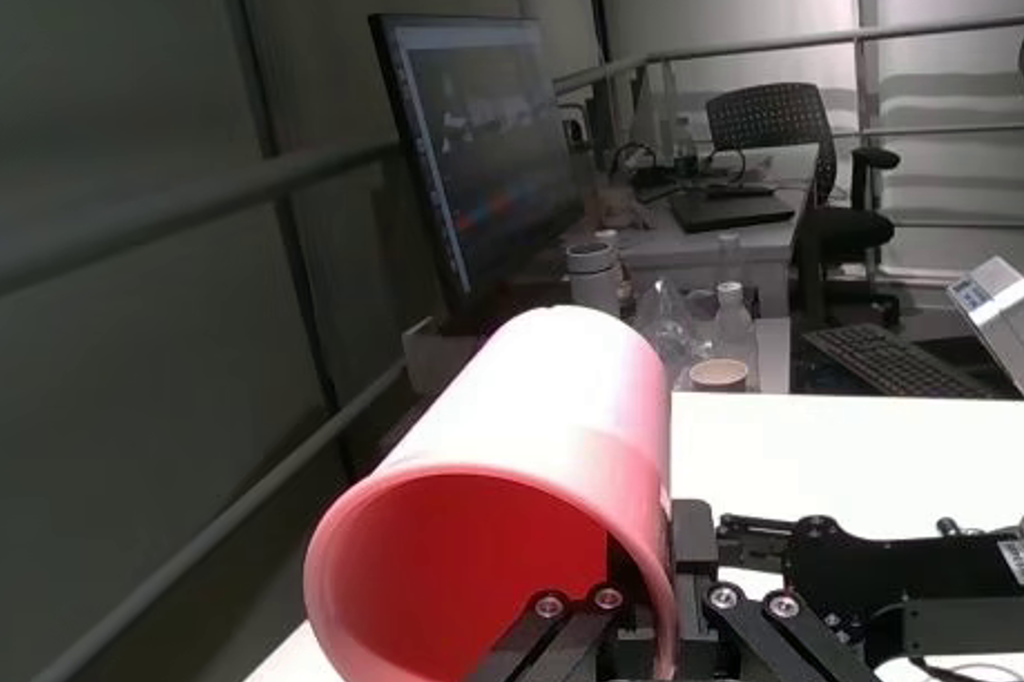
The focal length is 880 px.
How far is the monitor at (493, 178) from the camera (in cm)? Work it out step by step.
Actual size ≈ 36.3 cm
Endpoints: (452, 19), (516, 267)
Size in pixels = √((516 - 452)² + (267 - 19)²) = 256 px
Depth = focal length × actual size / size in pixels = 880 × 36.3 / 256 = 124.8 cm
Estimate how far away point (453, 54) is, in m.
1.196
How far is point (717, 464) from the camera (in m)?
0.697
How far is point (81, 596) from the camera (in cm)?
98.8
